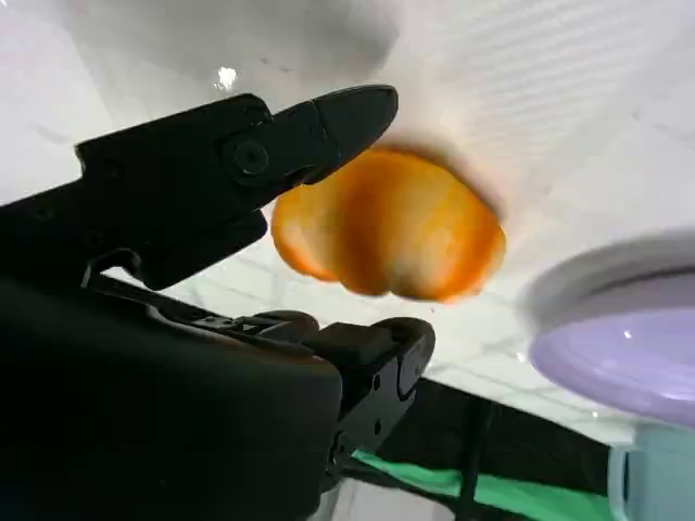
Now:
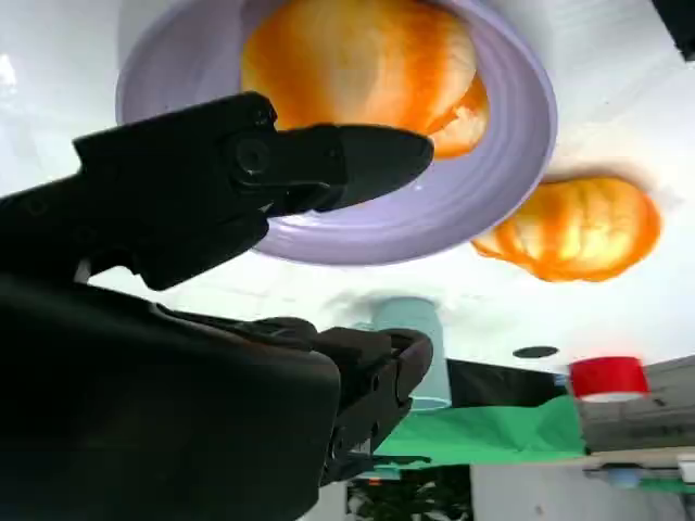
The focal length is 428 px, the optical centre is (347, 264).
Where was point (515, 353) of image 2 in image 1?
out of view
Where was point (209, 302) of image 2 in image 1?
[462, 380]
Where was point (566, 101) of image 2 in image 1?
out of view
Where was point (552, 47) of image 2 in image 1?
out of view
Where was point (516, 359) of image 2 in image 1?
out of view
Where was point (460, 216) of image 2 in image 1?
out of view
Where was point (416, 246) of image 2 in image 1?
out of view
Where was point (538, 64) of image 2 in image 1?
out of view
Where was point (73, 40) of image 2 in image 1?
[538, 252]
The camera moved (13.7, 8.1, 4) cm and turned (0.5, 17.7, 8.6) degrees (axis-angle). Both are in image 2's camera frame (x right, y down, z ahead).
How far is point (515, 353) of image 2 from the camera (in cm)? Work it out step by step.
In image 1: out of view, so can't triangulate
Depth ~ 56.5 cm
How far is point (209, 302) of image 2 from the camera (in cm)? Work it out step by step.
In image 1: (462, 380)
Lens distortion: small
Without the rotation = (462, 380) rotated by (-0.5, -17.7, -8.6) degrees = (343, 371)
Disparity in x = 343 - 209 = 134 px
Pixels from centre = 343 - 347 = -4 px
Depth = (focal length * move right - pixels from centre * move ahead) / disparity = (428 * 13.7 - (-4) * 4) / 134 = (5863.6 - (-16)) / 134 = 5879.6 / 134 = 43.9 cm
